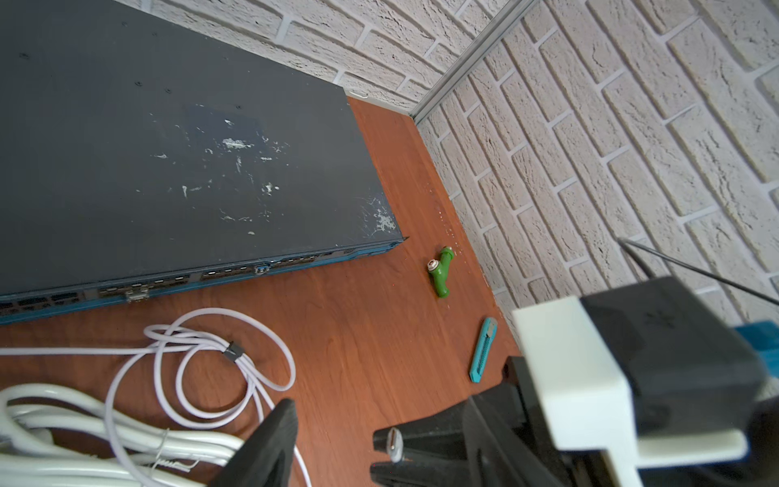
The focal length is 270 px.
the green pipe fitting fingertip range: 414 mm
